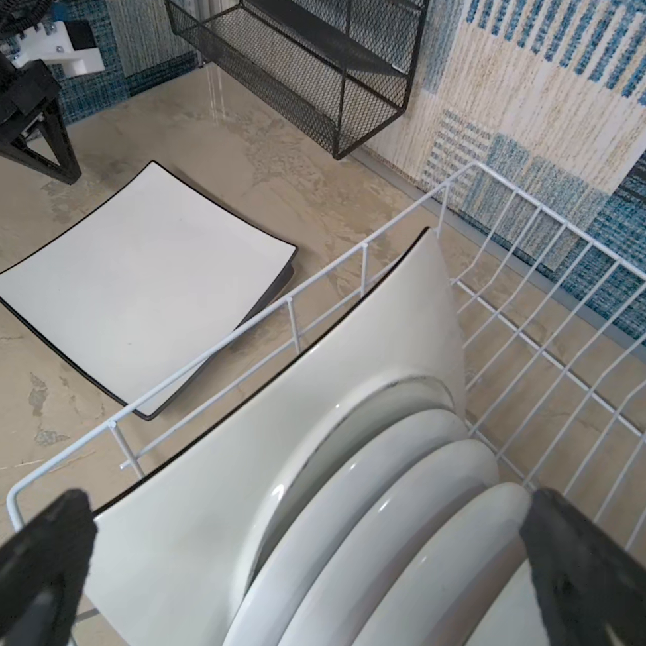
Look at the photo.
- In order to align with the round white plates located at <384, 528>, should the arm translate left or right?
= right
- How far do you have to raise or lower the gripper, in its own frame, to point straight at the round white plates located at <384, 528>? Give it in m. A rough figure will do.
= down by 0.09
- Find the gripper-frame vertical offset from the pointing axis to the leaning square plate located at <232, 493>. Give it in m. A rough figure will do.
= down by 0.07
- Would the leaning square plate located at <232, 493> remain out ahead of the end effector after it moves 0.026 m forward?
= yes
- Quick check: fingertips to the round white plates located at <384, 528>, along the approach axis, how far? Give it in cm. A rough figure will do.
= 6
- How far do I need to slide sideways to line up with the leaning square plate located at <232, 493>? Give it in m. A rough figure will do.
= left by 0.03
